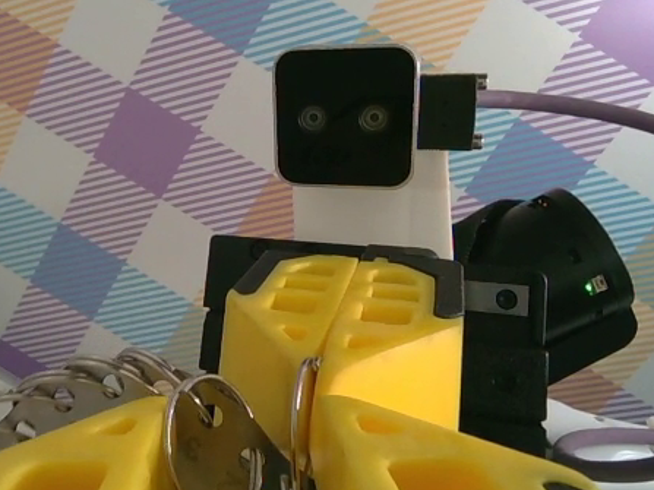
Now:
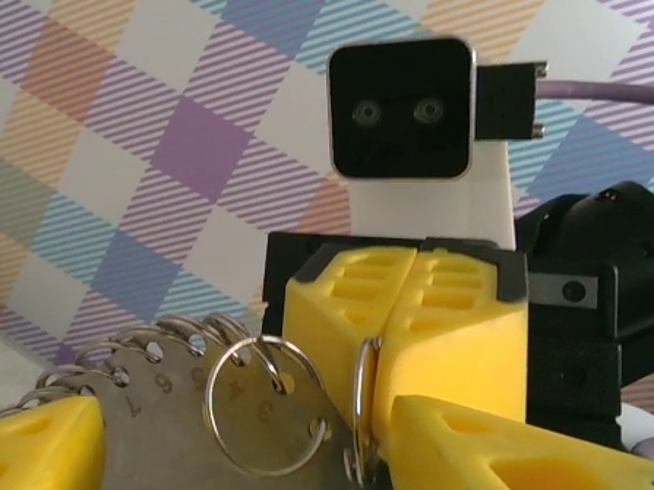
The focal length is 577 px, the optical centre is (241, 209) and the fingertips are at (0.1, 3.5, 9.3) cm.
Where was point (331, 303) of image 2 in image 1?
[271, 317]
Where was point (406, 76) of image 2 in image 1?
[351, 83]
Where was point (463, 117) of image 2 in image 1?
[406, 126]
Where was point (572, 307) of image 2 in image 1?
[505, 315]
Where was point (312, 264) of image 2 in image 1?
[253, 273]
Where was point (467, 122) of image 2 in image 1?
[410, 130]
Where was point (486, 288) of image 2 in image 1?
[424, 302]
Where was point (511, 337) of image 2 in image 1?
[447, 353]
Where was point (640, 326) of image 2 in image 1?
[565, 328]
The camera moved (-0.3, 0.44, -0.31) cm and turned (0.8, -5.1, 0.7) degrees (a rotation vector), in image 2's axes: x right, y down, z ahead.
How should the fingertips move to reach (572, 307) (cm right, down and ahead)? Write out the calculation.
Match in image 1: (505, 315)
Lens distortion: small
Without the rotation = (505, 315) rotated by (-0.8, 5.1, -0.7) degrees = (572, 325)
Shift in y = 325 - 307 = 18 px
Pixels from centre = 325 - 209 = 116 px
Depth = (focal length * move down - pixels from centre * move ahead) / shift = (577 * 0.44 - 116 * (-0.31)) / 18 = (253.88 - (-35.96)) / 18 = 289.84 / 18 = 16.1 cm
Right of the camera = (x - centre x) * depth / focal length = (572 - 241) * 16.1 / 577 = 9.2 cm
Down from the camera = (y - centre y) * depth / focal length = (307 - 209) * 16.1 / 577 = 2.7 cm
From the fingertips = (right, down, depth) - fingertips = (9.2, 2.7, 16.1) - (0.1, 3.5, 9.3) = (9.1, -0.8, 6.8) cm
Would the fingertips close on that exact spot? no
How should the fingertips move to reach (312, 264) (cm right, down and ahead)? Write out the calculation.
Match in image 1: (253, 273)
Lens distortion: too large to triangulate
Estimated depth ~ 14.2 cm
Right of the camera = (x - centre x) * depth / focal length = (312 - 241) * 14.2 / 577 = 1.7 cm
Down from the camera = (y - centre y) * depth / focal length = (264 - 209) * 14.2 / 577 = 1.4 cm
From the fingertips = (right, down, depth) - fingertips = (1.7, 1.4, 14.2) - (0.1, 3.5, 9.3) = (1.6, -2.1, 4.9) cm
Would the fingertips close on that exact spot? no
